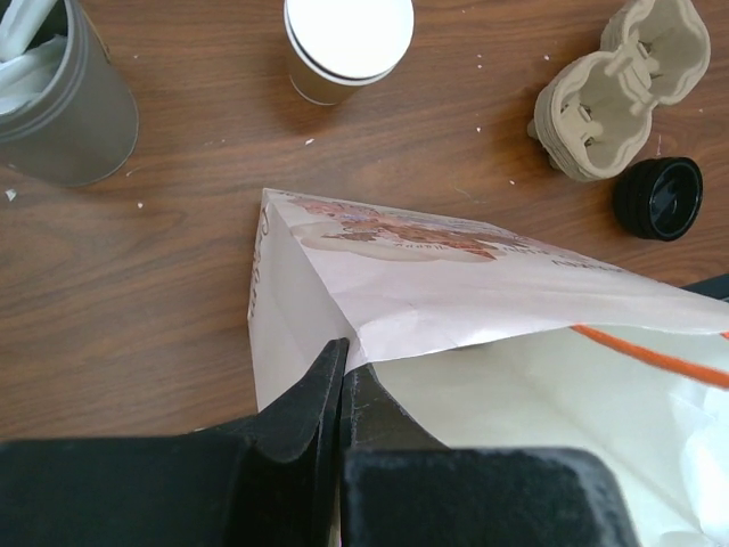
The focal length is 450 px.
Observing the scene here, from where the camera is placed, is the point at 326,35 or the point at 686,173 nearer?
the point at 326,35

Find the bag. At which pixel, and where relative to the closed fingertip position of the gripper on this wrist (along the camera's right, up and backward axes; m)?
(456,285), offset (0.040, 0.021, -0.021)

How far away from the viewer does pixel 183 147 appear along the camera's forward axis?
0.366 m

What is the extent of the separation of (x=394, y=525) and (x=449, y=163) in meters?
0.438

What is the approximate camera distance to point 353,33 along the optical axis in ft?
0.984

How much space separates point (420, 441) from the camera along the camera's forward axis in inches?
2.89

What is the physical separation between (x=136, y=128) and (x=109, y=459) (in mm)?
381

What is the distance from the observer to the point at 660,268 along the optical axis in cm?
53.6

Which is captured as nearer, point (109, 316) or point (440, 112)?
point (109, 316)

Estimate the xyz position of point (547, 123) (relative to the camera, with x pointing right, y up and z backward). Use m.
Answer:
(0.163, 0.142, -0.409)

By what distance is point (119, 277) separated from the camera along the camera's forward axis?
1.166ft

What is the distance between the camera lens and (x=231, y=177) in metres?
0.379

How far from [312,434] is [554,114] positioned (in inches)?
16.09

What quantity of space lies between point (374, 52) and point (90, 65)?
0.173 metres

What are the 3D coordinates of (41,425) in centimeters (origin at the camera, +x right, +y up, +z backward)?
(-25.8, -11.6, -34.3)

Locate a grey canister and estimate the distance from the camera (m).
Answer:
(57, 108), 0.217 m

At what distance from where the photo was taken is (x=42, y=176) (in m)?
0.302

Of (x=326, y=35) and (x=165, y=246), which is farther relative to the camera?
(x=165, y=246)

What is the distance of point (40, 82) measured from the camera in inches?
9.33
